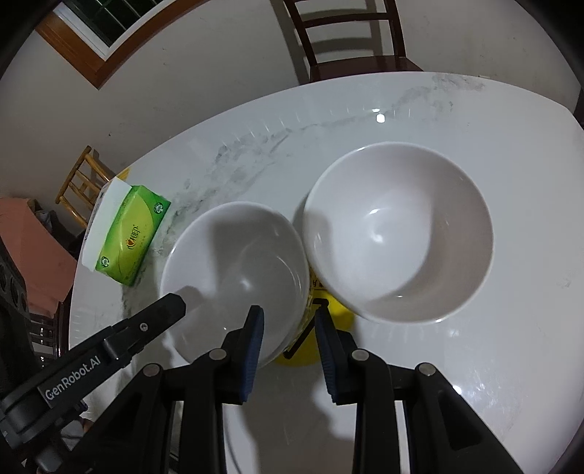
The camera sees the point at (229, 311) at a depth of 179 mm.
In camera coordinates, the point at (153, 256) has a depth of 262 mm.
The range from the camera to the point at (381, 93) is 227 mm.
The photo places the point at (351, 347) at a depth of 86 mm.
